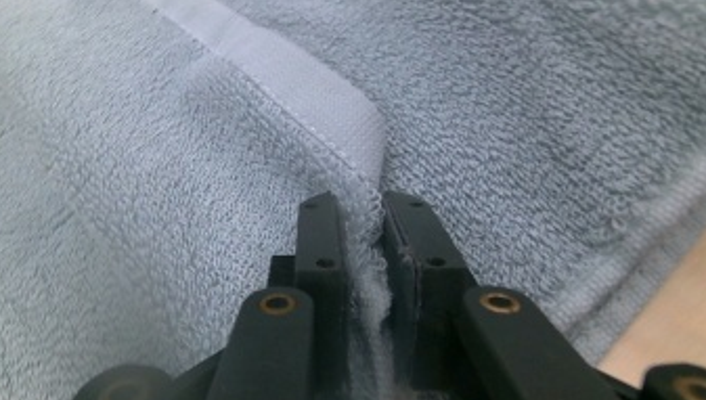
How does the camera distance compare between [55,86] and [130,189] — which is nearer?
[130,189]

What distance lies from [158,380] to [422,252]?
0.045m

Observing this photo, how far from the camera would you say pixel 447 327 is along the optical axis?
0.076 metres

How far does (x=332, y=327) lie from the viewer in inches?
2.95

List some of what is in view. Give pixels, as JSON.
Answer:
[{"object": "hem band", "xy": [275, 63]}]

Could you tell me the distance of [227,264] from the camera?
0.335 feet

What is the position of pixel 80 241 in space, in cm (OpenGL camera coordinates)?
(-7.9, -1.2, -12.6)

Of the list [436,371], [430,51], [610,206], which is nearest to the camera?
[436,371]

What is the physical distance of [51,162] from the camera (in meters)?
0.146

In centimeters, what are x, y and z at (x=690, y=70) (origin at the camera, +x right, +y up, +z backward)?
(7.2, 2.8, -10.2)

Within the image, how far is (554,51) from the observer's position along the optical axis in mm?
121

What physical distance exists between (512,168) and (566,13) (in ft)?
0.144

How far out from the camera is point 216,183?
0.121m

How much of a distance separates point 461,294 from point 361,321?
0.023m

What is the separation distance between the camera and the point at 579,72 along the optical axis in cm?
11.5

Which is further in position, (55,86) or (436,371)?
(55,86)

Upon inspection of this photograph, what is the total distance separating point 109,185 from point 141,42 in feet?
0.221

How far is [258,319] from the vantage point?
0.063 meters
